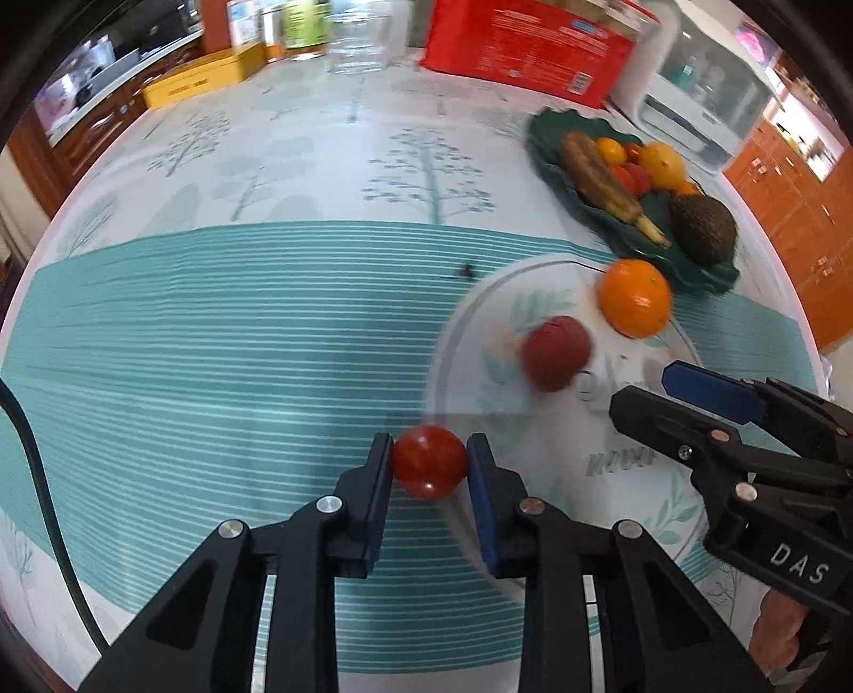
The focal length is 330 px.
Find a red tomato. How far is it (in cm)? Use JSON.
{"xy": [431, 460], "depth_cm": 10.5}
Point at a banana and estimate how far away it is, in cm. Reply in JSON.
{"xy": [593, 181], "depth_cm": 16.6}
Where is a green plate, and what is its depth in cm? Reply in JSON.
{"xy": [549, 126], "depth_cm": 22.3}
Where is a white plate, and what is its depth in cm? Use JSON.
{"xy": [566, 451], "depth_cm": 13.8}
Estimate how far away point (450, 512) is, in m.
0.123
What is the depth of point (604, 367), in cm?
15.8
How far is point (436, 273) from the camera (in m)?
0.166
